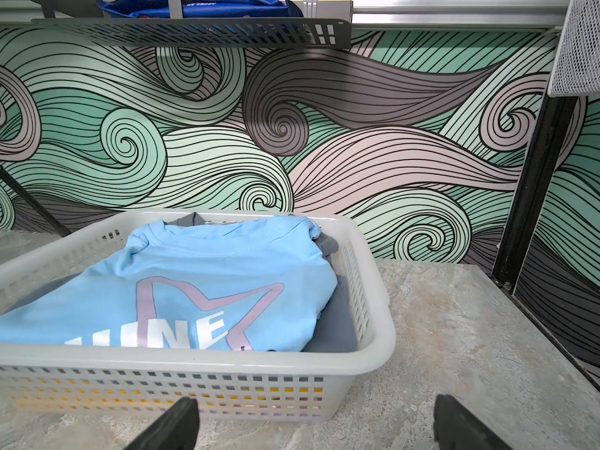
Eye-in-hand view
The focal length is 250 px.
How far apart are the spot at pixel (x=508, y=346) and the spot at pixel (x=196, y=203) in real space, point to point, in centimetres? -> Close to 56.0 cm.
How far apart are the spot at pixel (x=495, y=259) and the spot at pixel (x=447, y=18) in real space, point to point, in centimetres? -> Close to 40.1 cm.
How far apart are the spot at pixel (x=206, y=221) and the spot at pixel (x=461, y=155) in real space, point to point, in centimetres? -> Close to 45.4 cm.
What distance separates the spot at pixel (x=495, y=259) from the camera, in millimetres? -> It's about 475 mm away.
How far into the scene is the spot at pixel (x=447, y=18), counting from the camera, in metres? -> 0.363 m, roughly.
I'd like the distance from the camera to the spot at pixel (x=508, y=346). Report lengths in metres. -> Depth: 0.289 m.
